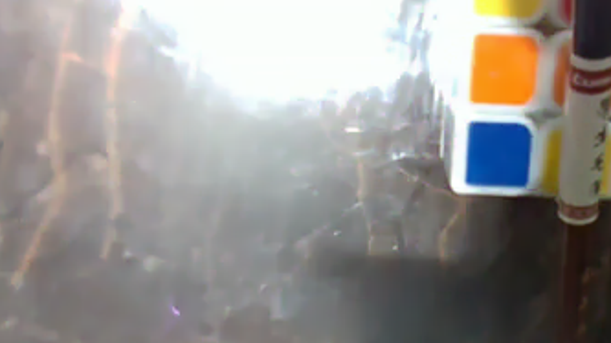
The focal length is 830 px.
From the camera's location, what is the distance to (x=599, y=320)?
0.242m

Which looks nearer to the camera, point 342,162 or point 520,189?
point 520,189

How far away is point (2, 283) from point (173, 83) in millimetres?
81

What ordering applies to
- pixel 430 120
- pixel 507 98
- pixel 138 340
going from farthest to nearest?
pixel 138 340
pixel 430 120
pixel 507 98

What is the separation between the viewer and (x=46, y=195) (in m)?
0.250

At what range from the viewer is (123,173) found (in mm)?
246

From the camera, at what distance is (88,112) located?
0.794 feet

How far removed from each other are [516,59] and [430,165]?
69mm

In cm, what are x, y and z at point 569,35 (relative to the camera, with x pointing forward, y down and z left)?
(16.7, -2.8, -5.4)

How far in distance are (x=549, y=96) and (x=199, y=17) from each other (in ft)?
0.339

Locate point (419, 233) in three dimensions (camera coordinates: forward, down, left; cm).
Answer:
(24.1, 1.8, -3.3)

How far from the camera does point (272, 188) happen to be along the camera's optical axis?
0.242 m

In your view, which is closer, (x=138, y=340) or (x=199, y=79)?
(x=199, y=79)

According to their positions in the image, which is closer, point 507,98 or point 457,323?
point 507,98

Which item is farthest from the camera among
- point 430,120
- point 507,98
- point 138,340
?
point 138,340

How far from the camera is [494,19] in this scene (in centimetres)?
16.9

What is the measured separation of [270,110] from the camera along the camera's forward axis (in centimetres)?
23.6

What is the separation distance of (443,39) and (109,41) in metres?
0.091

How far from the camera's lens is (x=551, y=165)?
6.86 inches

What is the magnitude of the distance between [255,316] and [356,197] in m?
0.049

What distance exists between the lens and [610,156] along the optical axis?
175 mm

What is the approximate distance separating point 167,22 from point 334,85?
4.8 centimetres

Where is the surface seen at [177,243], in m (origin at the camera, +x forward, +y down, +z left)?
(0.249, 0.021, 0.037)
